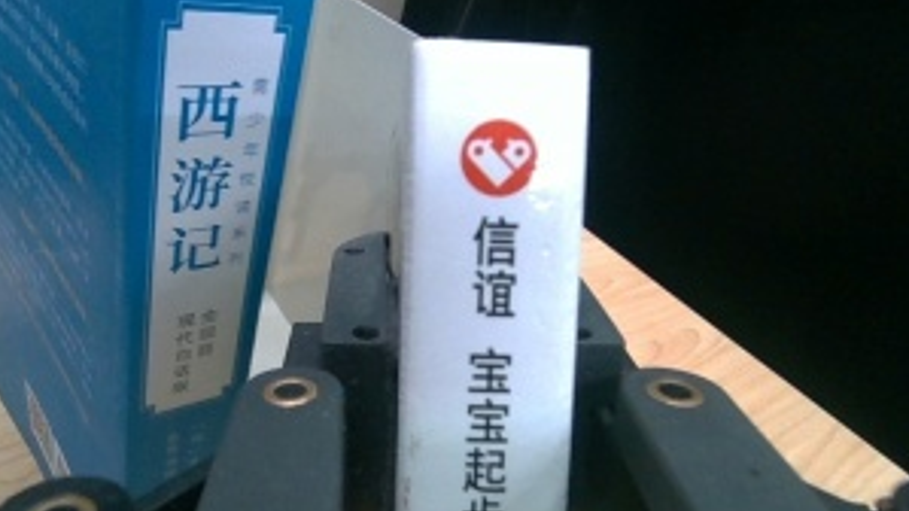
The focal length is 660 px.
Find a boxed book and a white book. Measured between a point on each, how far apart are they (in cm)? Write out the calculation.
Boxed book: at (110, 1), depth ≈ 9.6 cm
White book: at (466, 351), depth ≈ 7.1 cm
Difference across the image ≈ 6.8 cm
Depth difference = 9.6 − 7.1 = 2.5 cm
Straight-line distance = √(difference across the image² + depth difference²) = √(6.8² + 2.5²) = 7.2 cm
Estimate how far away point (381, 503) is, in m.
0.085
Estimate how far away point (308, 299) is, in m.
0.331
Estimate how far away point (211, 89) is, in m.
0.104
